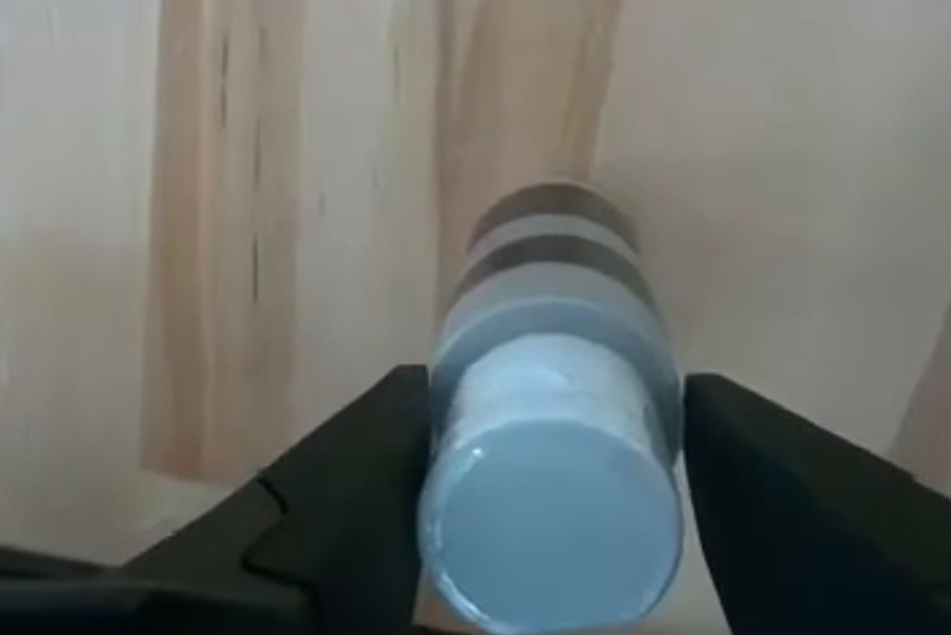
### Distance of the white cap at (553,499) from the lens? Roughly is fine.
roughly 9 cm

